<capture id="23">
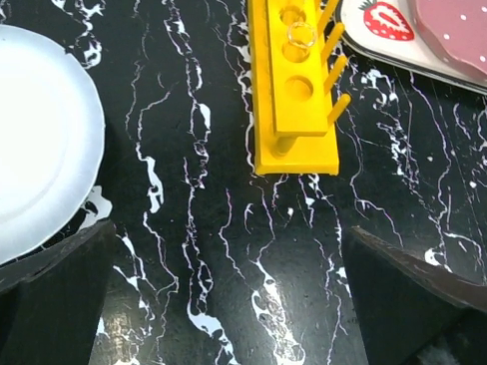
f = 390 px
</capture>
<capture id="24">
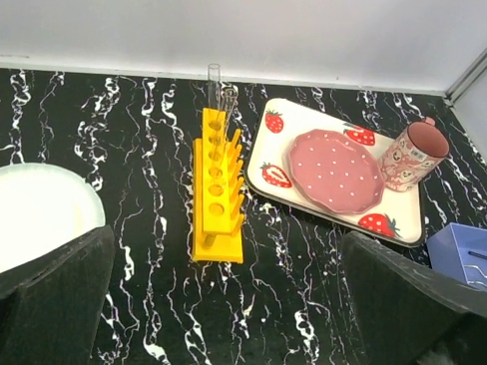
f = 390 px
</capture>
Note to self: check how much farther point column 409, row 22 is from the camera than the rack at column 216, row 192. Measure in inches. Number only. 11.1
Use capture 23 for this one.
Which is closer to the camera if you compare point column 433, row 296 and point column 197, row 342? point column 433, row 296
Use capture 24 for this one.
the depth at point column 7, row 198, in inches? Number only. 21.5
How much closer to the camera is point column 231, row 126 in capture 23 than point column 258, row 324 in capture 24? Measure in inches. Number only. 7.3
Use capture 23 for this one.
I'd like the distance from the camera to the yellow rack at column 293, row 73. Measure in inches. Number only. 11.5
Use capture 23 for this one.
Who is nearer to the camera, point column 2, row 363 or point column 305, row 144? point column 2, row 363
